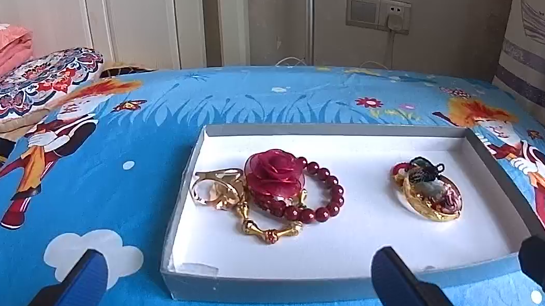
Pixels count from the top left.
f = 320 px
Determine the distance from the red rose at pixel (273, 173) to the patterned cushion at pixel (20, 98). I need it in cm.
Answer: roughly 63.5 centimetres
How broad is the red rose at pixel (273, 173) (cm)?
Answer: roughly 4.6 centimetres
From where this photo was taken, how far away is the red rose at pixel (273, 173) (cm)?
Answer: roughly 24.2 centimetres
